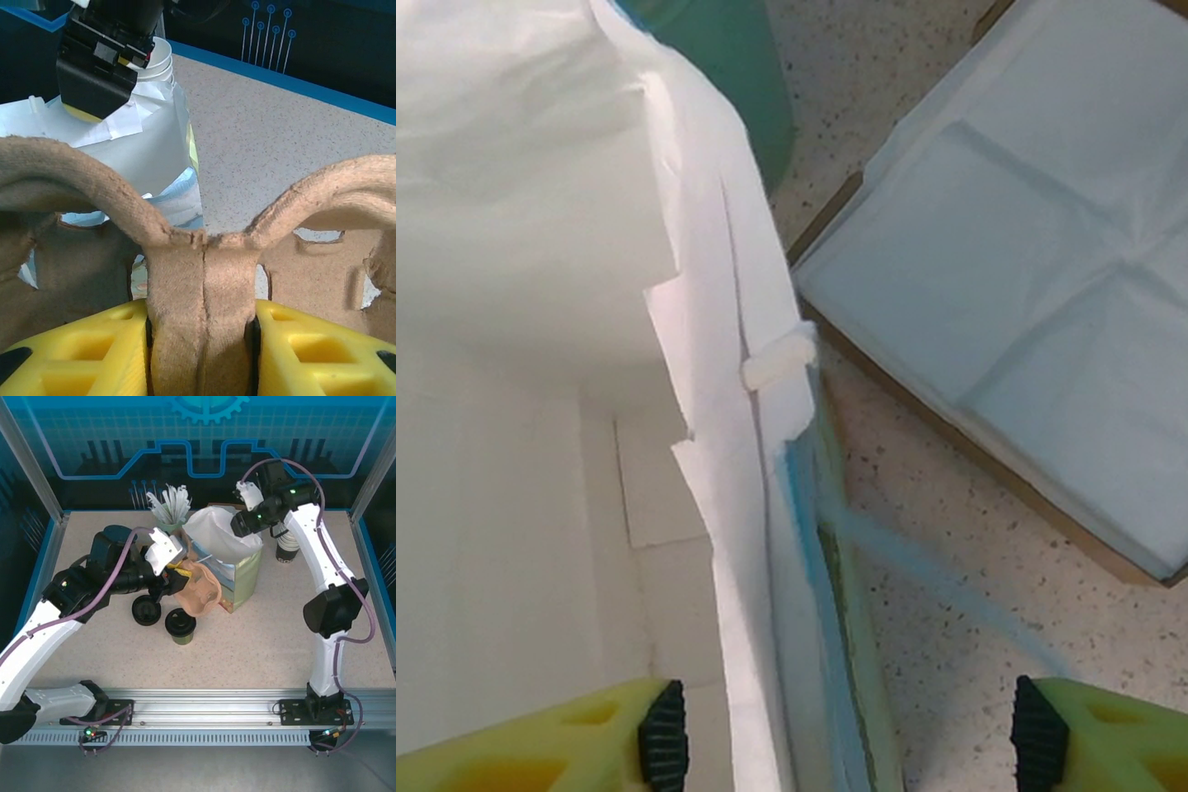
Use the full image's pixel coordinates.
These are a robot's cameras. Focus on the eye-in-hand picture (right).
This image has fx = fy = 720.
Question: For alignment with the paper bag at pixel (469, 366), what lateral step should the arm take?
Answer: Maybe 12.8 cm left.

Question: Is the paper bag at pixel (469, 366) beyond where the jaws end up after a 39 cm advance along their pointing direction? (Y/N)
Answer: N

